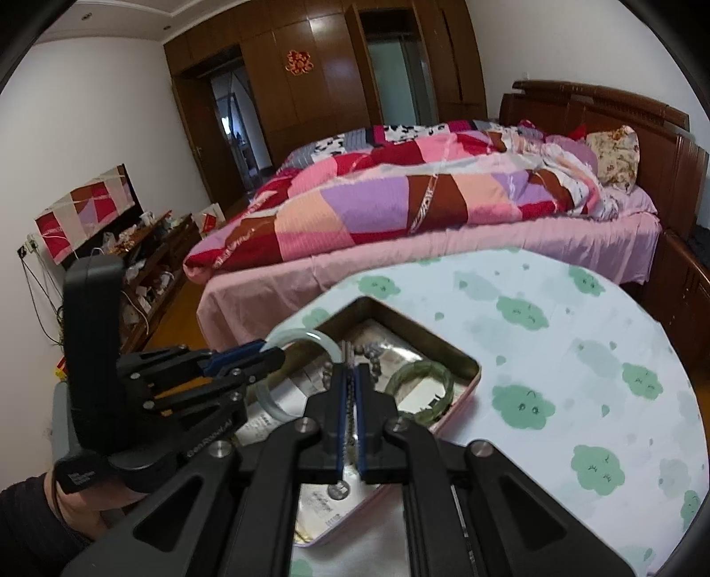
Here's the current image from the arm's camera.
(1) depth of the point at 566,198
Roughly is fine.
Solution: It's about 67 cm away.
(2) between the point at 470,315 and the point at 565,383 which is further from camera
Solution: The point at 470,315 is farther.
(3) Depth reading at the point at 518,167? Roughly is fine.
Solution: Maybe 78 cm.
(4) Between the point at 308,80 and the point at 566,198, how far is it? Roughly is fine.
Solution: About 282 cm, straight-line.
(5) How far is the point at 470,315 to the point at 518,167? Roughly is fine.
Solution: Straight line: 87 cm.
